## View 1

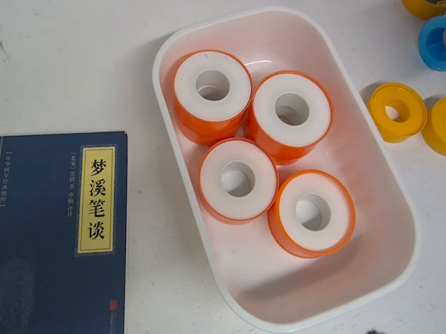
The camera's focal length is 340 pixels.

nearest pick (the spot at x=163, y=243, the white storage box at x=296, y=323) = the white storage box at x=296, y=323
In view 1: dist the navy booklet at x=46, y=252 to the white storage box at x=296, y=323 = 0.208 m
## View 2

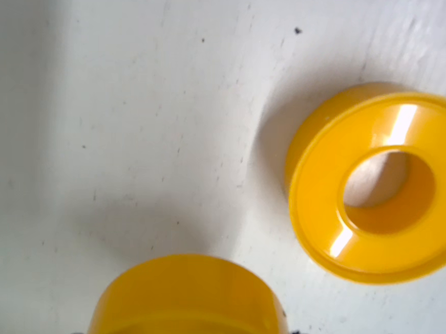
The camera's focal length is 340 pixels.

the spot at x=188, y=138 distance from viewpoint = 0.113 m
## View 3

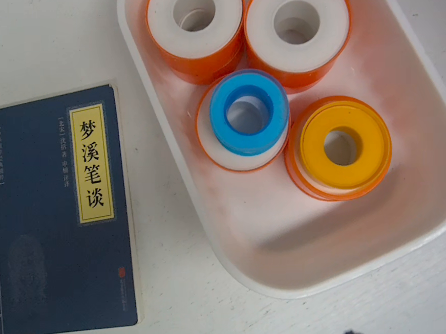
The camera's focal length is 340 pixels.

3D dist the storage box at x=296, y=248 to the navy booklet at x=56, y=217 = 0.196 m
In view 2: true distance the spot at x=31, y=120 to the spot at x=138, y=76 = 0.040 m
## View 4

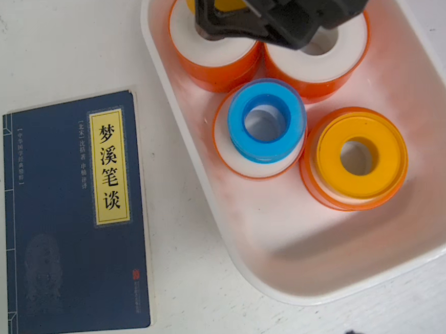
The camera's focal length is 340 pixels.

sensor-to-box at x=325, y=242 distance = 0.273 m
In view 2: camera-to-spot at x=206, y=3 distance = 0.098 m
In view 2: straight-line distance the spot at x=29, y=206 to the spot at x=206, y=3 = 0.093 m
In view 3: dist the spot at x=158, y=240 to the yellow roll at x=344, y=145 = 0.161 m
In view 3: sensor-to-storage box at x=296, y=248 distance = 0.269 m
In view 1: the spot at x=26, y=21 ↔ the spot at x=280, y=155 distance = 0.308 m
